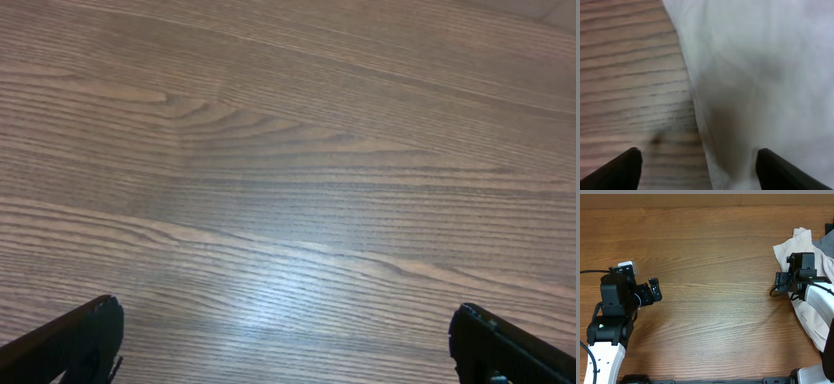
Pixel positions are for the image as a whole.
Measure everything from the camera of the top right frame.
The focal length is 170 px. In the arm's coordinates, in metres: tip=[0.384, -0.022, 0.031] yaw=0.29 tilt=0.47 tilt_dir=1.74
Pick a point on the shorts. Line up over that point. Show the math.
Shorts: pixel (785, 63)
Where the gripper would land: (695, 141)
Error right in the picture ≈ 0.067 m
Error up in the picture ≈ 0.059 m
Picture right, in the arm's axes = (cos(yaw), sin(yaw)) = (cos(0.29), sin(0.29)) = (0.958, 0.286)
Picture up, in the arm's axes = (-sin(yaw), cos(yaw)) = (-0.286, 0.958)
Move = error right × picture right + error up × picture up = 0.067 × (0.958, 0.286) + 0.059 × (-0.286, 0.958) = (0.047, 0.076) m
Target = tip + move = (0.384, -0.022) + (0.047, 0.076) = (0.431, 0.054) m
Length of the move = √(0.047² + 0.076²) = 0.089 m
Lined up before the move (within 0.02 m)? 0.089 ≥ 0.02, so no
